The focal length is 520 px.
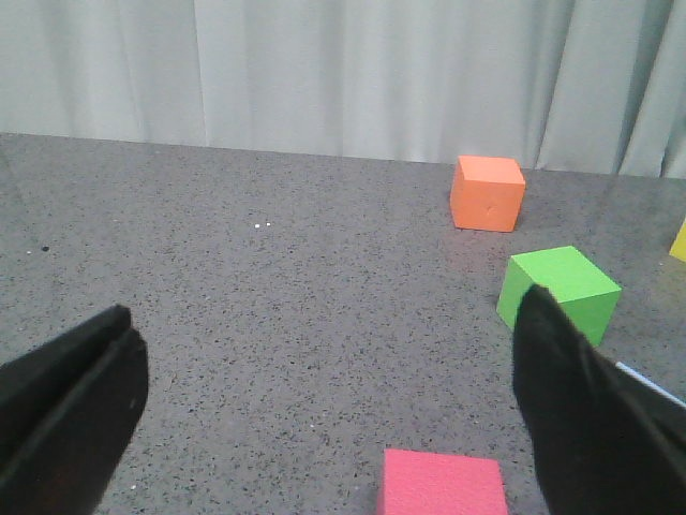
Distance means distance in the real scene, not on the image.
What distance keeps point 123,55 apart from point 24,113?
17.4 centimetres

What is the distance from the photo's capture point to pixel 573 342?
0.087 m

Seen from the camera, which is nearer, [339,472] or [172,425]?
[339,472]

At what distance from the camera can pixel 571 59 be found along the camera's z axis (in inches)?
24.23

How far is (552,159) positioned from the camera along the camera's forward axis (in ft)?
2.287

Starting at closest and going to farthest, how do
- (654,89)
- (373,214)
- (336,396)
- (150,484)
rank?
(150,484), (336,396), (373,214), (654,89)

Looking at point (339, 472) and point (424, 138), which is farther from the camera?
point (424, 138)

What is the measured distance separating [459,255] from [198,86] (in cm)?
39.3

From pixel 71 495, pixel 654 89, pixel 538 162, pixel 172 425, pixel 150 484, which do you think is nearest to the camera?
pixel 71 495

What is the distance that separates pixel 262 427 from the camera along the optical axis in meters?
0.359

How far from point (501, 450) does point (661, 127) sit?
1.672ft

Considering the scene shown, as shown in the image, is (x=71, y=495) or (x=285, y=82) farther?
(x=285, y=82)

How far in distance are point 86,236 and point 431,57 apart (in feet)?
1.434

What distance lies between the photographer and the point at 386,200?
2.034 ft

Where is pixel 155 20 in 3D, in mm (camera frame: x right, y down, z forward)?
(-224, -253, 631)

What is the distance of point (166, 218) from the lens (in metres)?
0.566

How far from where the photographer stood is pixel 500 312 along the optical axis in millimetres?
461

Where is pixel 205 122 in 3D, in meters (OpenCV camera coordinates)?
(-0.184, -0.147, 0.699)

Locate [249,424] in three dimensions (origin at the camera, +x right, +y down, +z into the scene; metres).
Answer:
(-0.065, 0.130, 0.361)

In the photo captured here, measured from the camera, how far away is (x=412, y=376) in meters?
0.402

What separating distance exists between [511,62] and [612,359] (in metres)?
0.371

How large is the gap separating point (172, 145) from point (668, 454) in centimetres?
72.1

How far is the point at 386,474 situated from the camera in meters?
0.271
